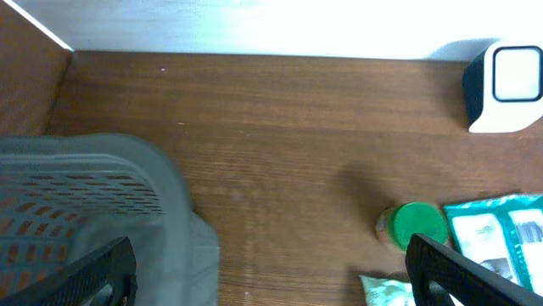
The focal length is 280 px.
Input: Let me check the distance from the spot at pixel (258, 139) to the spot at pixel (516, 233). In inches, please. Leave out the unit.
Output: 16.6
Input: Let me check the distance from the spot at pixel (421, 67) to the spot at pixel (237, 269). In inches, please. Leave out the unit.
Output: 19.2
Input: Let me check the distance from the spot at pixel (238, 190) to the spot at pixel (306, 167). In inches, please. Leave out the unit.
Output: 4.8
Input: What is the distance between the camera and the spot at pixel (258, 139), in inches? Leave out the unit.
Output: 19.5
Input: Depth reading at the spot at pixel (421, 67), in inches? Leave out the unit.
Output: 20.3
